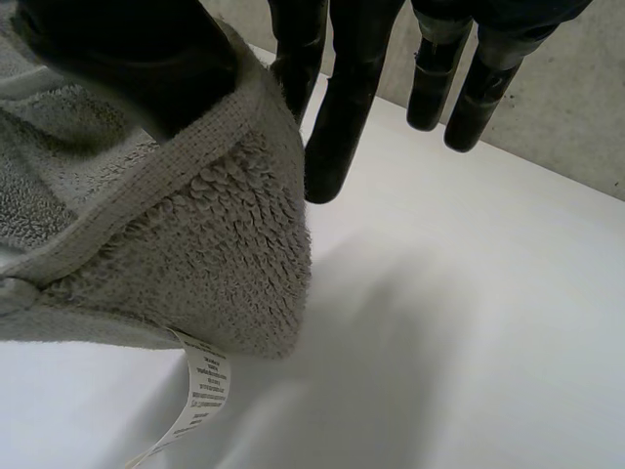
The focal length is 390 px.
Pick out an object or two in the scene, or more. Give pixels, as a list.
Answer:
- white care label [200,391]

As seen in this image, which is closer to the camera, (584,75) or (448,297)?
(448,297)

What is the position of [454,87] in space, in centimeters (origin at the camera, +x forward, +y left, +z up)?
(63.4, -24.1, 23.8)

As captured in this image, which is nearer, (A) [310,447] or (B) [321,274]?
(A) [310,447]

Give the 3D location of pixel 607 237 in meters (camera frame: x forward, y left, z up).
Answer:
(0.473, -0.371, -0.008)

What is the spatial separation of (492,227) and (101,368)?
417 mm

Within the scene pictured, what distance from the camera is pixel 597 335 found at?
14.15 inches

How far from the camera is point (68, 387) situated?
0.827 feet

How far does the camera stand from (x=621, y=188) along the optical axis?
1.798ft

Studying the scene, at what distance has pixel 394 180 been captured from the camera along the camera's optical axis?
0.482 meters

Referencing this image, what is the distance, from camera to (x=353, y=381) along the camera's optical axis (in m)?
0.290

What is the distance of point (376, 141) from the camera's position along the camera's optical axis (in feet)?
1.795

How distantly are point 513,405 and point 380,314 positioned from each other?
0.122 metres

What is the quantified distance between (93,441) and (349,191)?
0.332 m

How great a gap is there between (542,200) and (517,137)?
143 millimetres

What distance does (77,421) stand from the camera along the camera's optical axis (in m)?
0.240

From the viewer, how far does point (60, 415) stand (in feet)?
0.789

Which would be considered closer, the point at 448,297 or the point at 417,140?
the point at 448,297
